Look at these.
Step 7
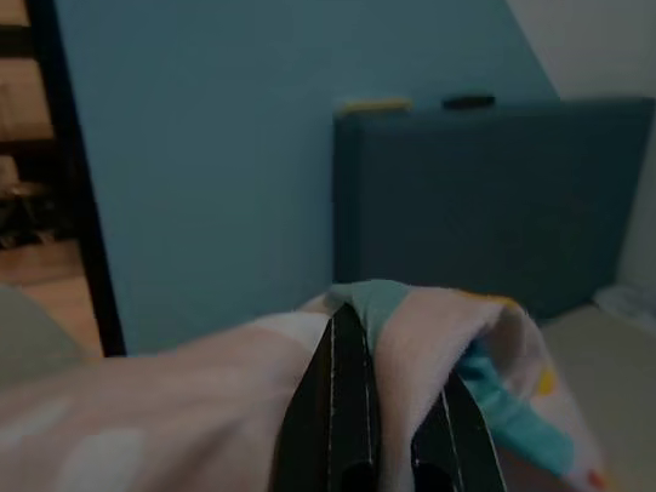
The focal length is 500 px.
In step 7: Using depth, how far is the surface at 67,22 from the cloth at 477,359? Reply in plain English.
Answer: That's roughly 69.1 centimetres.
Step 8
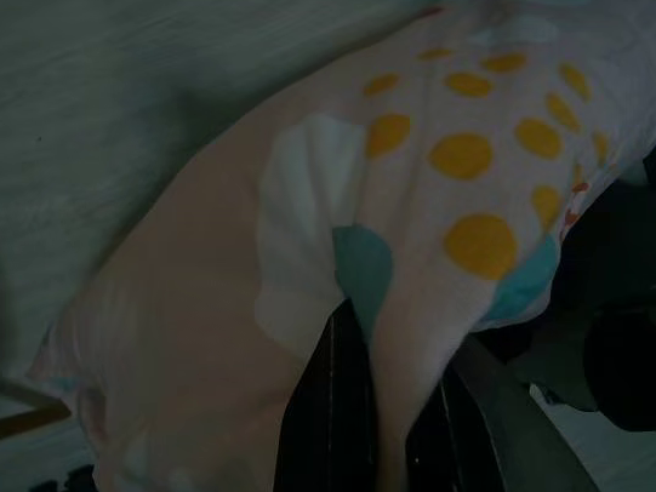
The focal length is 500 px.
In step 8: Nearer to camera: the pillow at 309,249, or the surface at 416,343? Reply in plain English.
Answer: The surface at 416,343 is the nearer one.
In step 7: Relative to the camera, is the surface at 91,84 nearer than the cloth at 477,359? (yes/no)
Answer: no
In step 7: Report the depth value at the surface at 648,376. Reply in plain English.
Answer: Approximately 94.6 centimetres.
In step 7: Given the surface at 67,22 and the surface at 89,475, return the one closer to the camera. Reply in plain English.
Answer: The nearer one is the surface at 89,475.
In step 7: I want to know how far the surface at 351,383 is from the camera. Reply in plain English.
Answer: Depth: 7.7 centimetres.
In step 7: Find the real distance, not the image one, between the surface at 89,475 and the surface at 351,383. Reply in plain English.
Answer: approx 5.0 centimetres
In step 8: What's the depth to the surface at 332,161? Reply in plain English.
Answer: I'd estimate 12.4 centimetres.
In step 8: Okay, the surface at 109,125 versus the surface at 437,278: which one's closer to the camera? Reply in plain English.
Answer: The nearer one is the surface at 437,278.
